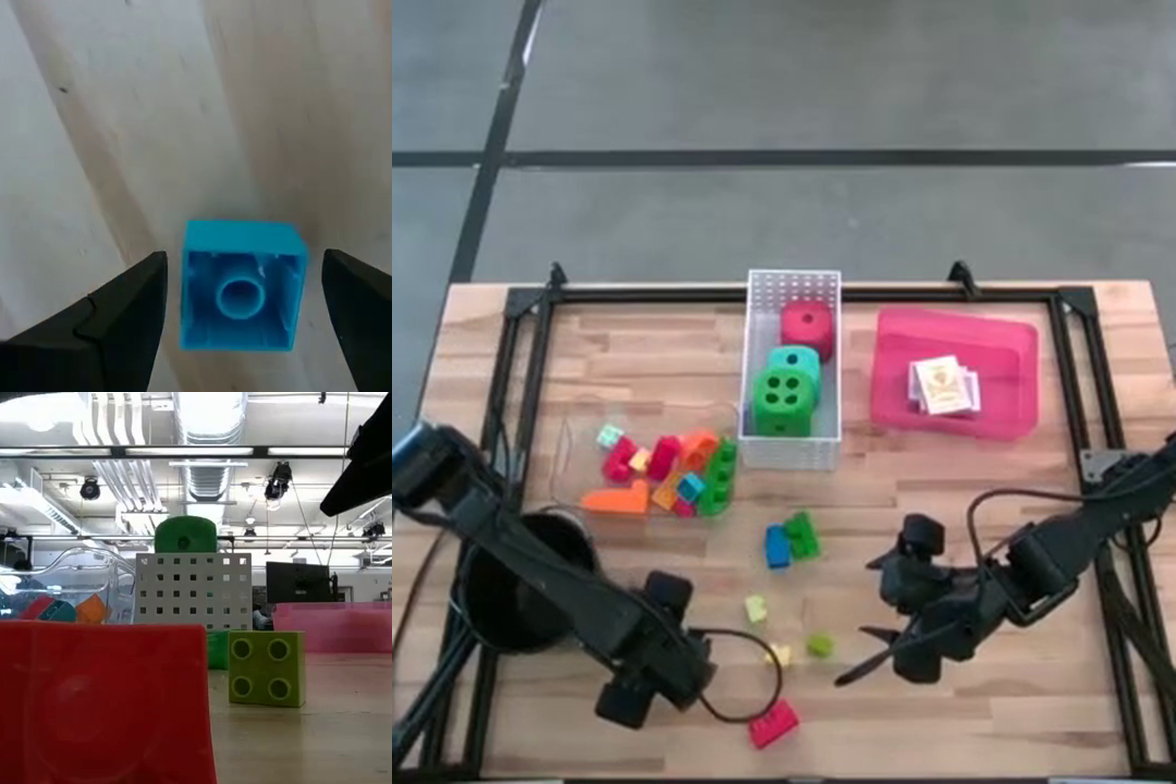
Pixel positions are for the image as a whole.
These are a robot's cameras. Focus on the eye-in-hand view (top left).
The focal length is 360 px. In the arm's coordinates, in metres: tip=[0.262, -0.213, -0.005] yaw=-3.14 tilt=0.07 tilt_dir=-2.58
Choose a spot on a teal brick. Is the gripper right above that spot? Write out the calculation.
Teal brick: at (242, 284)
Where the gripper would land: (249, 264)
Offset right in the image ≈ -0.004 m
Offset up in the image ≈ 0.000 m
Image right, in the arm's axes = (cos(yaw), sin(yaw)) = (cos(-3.14), sin(-3.14)) = (-1.000, -0.002)
Image up, in the arm's axes = (-sin(yaw), cos(yaw)) = (0.002, -1.000)
Move = offset right × image right + offset up × image up = -0.004 × (-1.000, -0.002) + 0.000 × (0.002, -1.000) = (0.004, 0.000) m
Target = tip + move = (0.262, -0.213) + (0.004, 0.000) = (0.266, -0.213) m
Length of the move = √(0.004² + 0.000²) = 0.004 m
Lined up (within 0.02 m)? 0.004 < 0.02, so yes
